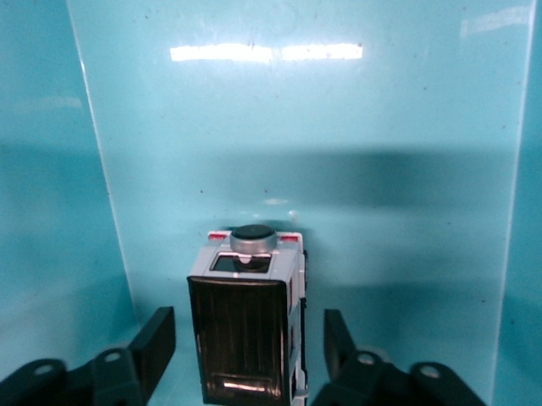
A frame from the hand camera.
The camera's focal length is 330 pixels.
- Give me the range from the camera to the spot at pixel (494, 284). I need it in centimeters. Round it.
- 17 cm
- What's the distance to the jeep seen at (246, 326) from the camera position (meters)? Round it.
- 0.14 m
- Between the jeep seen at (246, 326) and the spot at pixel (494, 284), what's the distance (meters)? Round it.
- 0.13 m
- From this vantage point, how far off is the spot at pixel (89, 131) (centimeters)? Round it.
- 18 cm
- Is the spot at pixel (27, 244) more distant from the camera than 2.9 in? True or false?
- true
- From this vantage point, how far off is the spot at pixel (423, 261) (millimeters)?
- 175 mm
